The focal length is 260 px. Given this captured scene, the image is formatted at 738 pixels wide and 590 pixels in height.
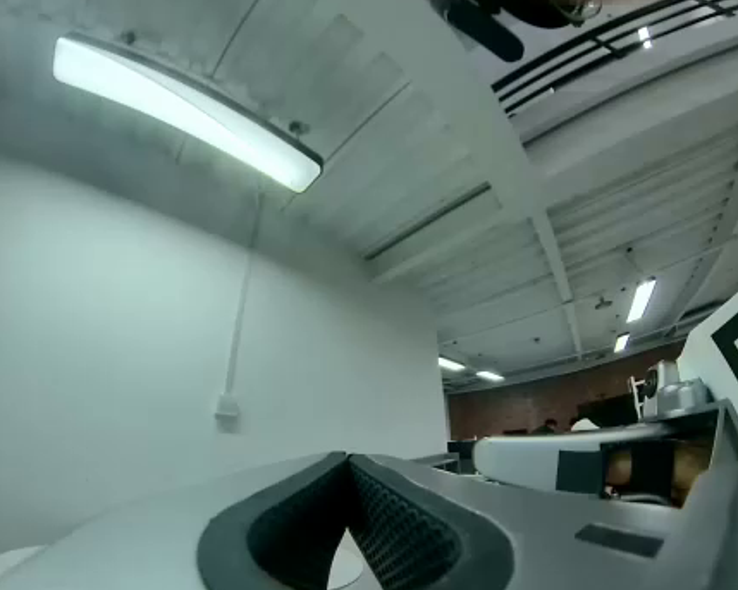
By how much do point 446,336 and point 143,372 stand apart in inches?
128.81

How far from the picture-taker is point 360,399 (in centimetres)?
137.0

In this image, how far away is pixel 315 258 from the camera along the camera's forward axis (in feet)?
4.874

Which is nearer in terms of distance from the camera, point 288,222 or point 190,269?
point 190,269

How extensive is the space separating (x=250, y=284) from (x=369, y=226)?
0.839 m

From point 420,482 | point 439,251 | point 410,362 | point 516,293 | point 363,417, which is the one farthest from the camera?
point 516,293

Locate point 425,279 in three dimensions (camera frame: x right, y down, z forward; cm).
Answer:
(48.7, -13.7, 223.0)

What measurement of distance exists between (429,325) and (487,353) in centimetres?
271.4

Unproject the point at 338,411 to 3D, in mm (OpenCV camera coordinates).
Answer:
(-153, 595, 1225)

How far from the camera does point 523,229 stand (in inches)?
67.16

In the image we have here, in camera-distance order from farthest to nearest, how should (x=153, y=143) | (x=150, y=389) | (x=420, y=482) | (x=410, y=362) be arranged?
(x=410, y=362), (x=153, y=143), (x=150, y=389), (x=420, y=482)

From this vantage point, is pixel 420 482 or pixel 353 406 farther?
pixel 353 406

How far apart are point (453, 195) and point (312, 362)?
119.1 cm

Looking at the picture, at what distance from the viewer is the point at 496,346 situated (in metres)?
4.094

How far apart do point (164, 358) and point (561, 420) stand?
20.743 feet

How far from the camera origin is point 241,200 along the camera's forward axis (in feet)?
4.007

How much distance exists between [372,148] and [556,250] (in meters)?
1.356

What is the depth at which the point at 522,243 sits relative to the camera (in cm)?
183.5

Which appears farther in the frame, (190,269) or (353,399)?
(353,399)

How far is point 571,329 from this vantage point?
314.2cm

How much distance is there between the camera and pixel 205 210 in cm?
104.3

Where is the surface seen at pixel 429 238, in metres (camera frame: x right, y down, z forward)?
(0.372, -0.354, 1.602)

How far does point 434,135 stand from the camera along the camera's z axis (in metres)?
1.109
